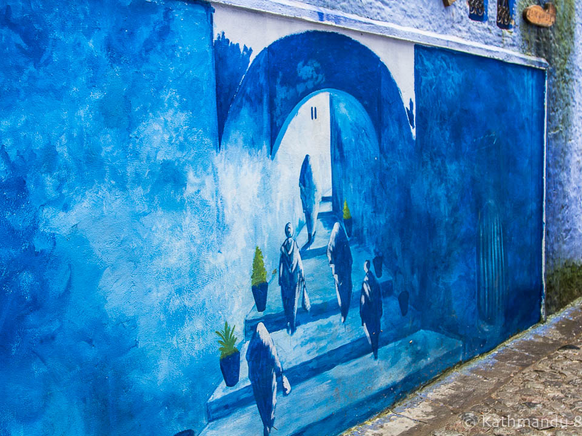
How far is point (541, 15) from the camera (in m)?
5.793
